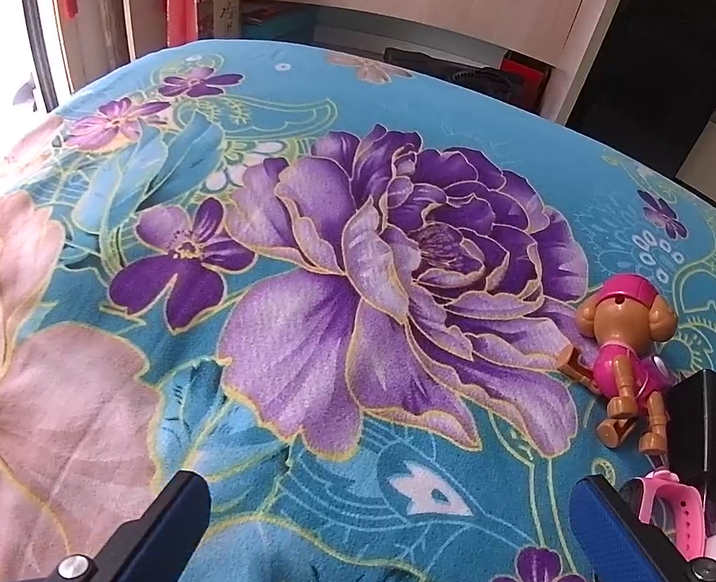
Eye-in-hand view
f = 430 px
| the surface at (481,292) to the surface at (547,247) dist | 5.8 cm |
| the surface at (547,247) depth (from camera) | 22.1 cm |
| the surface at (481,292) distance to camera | 19.7 cm |
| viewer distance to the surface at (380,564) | 11.6 cm |
